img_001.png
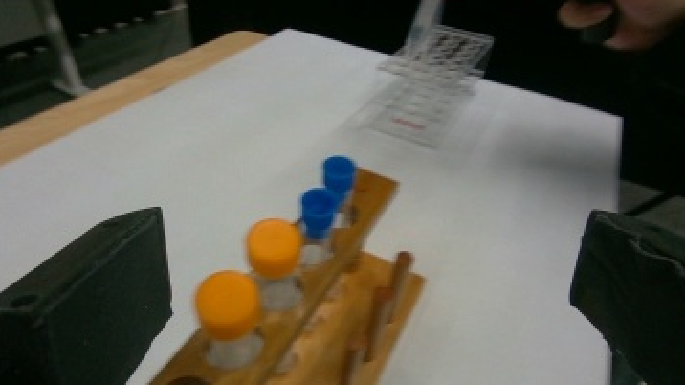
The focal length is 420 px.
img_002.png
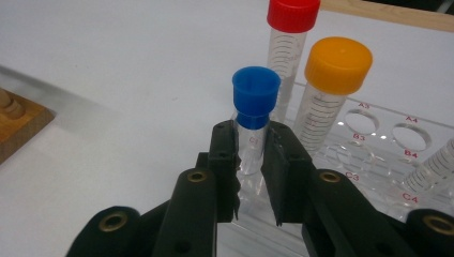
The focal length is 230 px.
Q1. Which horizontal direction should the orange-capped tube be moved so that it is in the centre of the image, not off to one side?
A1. left

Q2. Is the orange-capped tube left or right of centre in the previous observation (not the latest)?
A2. left

